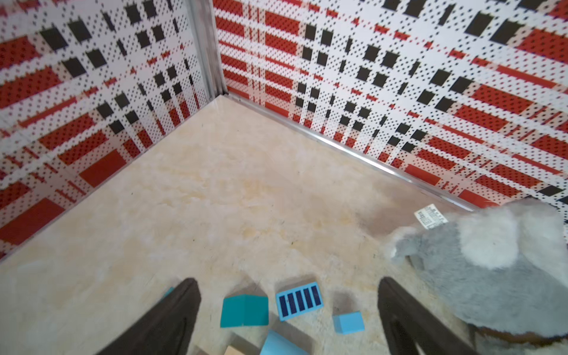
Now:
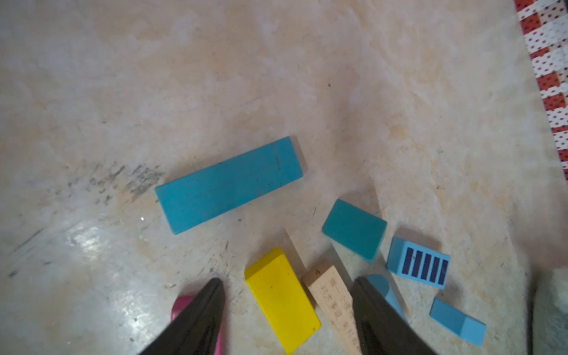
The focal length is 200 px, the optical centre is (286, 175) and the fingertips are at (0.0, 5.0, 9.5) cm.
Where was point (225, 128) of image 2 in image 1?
[137, 307]
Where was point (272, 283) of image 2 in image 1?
out of view
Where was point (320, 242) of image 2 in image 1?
[223, 335]
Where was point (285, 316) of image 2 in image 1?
out of view
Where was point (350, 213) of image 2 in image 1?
[234, 302]
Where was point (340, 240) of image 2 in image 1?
[235, 324]
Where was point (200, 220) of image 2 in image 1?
out of view
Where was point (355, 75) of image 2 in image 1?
[207, 224]
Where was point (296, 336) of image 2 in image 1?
out of view
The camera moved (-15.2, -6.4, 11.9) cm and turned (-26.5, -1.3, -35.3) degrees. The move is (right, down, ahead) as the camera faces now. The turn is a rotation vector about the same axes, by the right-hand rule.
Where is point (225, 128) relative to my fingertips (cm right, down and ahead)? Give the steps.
Match in image 1: (137, 307)
Lens distortion: small
Corrected for the turn = (137, 307) rotated by (26.5, 1.3, 35.3) degrees = (136, 110)
Shift in x = 136 - 225 = -89 px
Pixels from centre = 136 - 286 = -150 px
Depth = (focal length × move right - pixels from centre × move ahead) / shift = (200 × (-15.2) - (-150) × 11.9) / (-89) = (-3040 - (-1785)) / (-89) = -1255 / (-89) = 14.1 cm
Right of the camera ≈ -4.3 cm
Down from the camera ≈ -3.1 cm
From the fingertips = (right, down, depth) - fingertips = (-4.3, -3.1, 14.1) - (0.0, 5.0, 9.5) = (-4.3, -8.1, 4.6) cm
Between the fingers? no
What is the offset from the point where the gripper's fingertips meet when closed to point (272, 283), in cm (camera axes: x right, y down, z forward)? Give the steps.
Match in image 1: out of view, so can't triangulate
Depth by eye ≈ 13.2 cm
Right of the camera ≈ -1.0 cm
Down from the camera ≈ 6.7 cm
From the fingertips = (right, down, depth) - fingertips = (-1.0, 6.7, 13.2) - (0.0, 5.0, 9.5) = (-1.0, 1.7, 3.7) cm
Between the fingers? no
